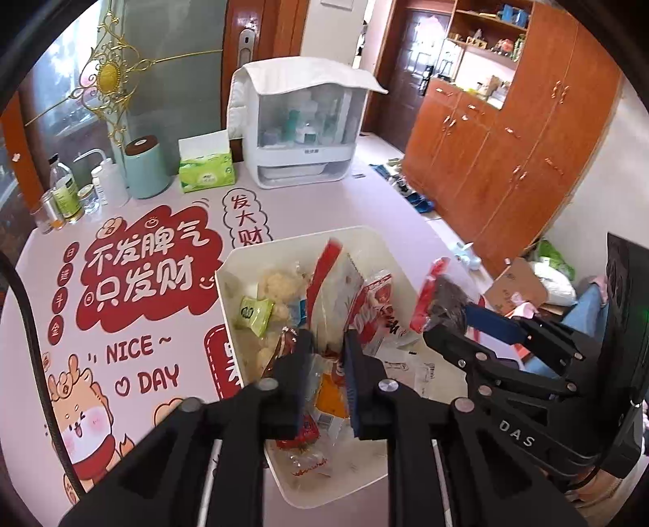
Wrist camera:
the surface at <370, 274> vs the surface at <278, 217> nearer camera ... the surface at <370, 274>
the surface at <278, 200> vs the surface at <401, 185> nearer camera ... the surface at <278, 200>
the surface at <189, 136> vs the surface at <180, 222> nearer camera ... the surface at <180, 222>
